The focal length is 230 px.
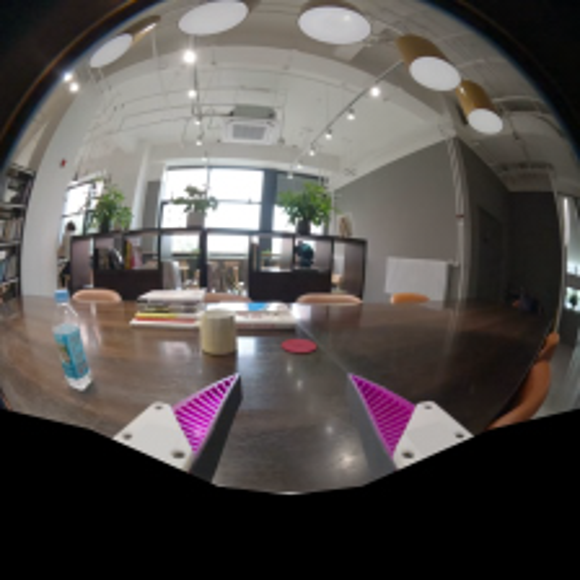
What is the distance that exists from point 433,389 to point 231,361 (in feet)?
1.365

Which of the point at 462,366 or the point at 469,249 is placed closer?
the point at 462,366

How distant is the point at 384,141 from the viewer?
390.3 centimetres

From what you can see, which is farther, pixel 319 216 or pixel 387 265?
pixel 387 265

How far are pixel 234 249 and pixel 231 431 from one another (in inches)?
235.44

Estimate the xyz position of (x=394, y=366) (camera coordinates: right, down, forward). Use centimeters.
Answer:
(23.2, 17.2, 44.7)

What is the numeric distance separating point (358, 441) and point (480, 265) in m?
3.538

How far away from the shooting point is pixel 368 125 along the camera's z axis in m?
3.589

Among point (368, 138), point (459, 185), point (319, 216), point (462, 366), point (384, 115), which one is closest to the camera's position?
point (462, 366)

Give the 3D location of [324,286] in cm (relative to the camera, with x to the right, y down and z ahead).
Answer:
(30.3, -2.8, 199.4)

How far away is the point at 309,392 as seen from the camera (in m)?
0.357

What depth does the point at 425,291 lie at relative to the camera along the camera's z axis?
10.055 feet

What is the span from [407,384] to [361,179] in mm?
5621

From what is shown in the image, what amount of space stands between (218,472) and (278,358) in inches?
12.70

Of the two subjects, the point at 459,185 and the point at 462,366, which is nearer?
the point at 462,366

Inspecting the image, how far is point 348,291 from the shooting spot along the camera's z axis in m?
2.365

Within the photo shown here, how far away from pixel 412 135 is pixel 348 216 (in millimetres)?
3008

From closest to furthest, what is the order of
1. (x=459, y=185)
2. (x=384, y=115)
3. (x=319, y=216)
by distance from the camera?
(x=319, y=216) < (x=459, y=185) < (x=384, y=115)

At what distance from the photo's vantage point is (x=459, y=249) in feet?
8.092

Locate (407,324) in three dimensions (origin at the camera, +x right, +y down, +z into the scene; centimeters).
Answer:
(44.2, 13.5, 76.9)

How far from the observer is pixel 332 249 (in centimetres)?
203.3

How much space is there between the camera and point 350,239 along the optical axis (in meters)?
1.999

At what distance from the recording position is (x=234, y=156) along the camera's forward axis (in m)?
5.164
